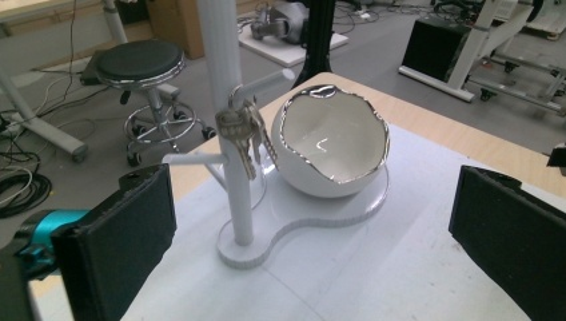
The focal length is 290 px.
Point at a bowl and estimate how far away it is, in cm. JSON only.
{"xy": [329, 129], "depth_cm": 37.1}
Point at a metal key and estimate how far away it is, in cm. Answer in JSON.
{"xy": [234, 126], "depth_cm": 18.6}
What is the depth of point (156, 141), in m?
1.23
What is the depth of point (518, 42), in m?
2.38
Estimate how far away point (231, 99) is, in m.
0.18
